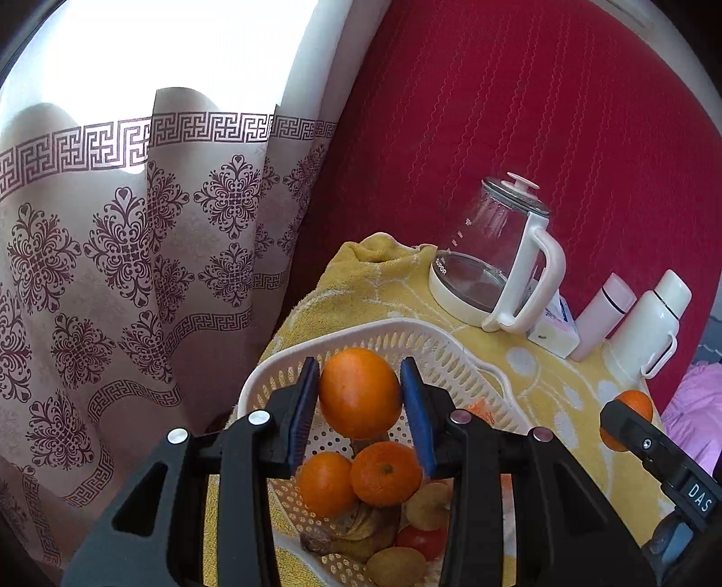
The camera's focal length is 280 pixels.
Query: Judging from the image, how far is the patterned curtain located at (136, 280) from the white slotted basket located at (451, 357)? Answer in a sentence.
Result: It's about 34.6 cm.
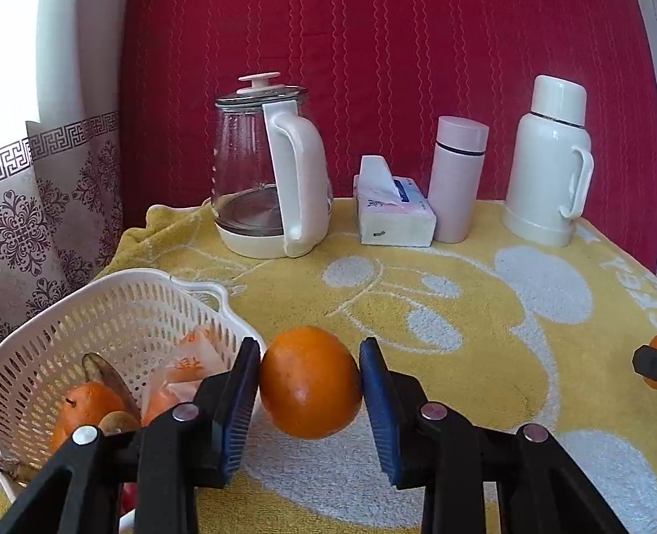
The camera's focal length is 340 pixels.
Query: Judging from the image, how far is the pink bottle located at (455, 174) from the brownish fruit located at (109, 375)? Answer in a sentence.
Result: It's about 41.1 cm.
